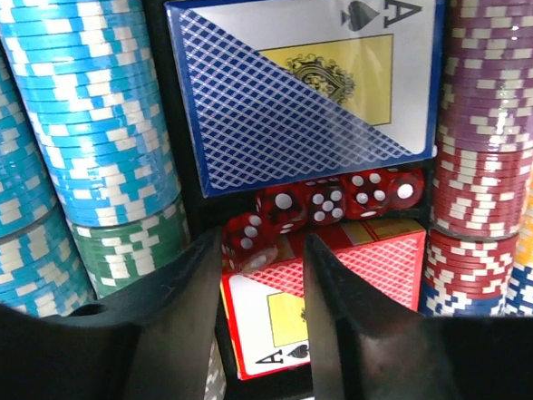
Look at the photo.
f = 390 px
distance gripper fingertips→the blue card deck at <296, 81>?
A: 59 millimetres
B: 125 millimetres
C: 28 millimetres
A
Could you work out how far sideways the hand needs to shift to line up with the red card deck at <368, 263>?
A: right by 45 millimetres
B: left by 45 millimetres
A
